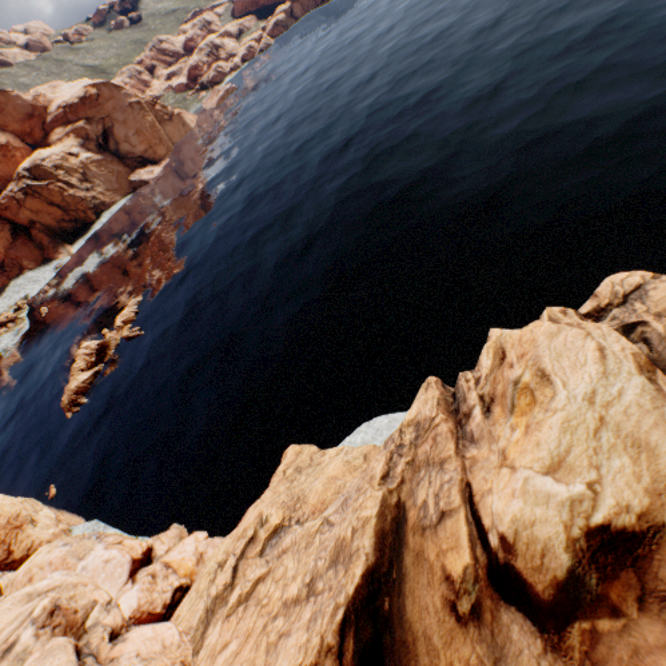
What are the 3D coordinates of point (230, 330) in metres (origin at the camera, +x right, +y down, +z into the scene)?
(-10.48, -0.45, 44.45)

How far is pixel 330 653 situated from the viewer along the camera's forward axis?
32.4ft

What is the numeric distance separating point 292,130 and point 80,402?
52002mm

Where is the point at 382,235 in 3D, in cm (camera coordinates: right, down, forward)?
(489, -966, 4109)

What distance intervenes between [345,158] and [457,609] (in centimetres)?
5435

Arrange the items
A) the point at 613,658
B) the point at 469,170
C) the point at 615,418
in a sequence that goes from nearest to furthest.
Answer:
the point at 613,658 < the point at 615,418 < the point at 469,170

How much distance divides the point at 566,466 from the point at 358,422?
22.0 m

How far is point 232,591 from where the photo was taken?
61.4ft

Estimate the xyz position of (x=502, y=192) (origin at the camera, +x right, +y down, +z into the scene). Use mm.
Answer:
(14854, -12345, 36077)

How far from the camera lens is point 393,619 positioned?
10.8 metres

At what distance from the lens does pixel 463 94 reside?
163 ft

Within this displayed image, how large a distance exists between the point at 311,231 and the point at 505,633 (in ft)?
144

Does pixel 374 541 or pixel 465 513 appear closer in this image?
pixel 465 513

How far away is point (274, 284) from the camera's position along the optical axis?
4537 centimetres

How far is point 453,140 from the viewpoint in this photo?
44819 mm

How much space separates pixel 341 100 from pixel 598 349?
70.8 m

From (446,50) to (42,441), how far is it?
7356 cm

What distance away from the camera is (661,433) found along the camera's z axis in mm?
7645

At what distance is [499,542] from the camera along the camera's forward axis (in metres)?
8.71

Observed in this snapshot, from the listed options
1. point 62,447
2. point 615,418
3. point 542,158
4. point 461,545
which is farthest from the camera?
point 62,447

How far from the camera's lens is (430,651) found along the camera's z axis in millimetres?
9393

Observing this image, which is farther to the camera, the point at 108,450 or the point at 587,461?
the point at 108,450
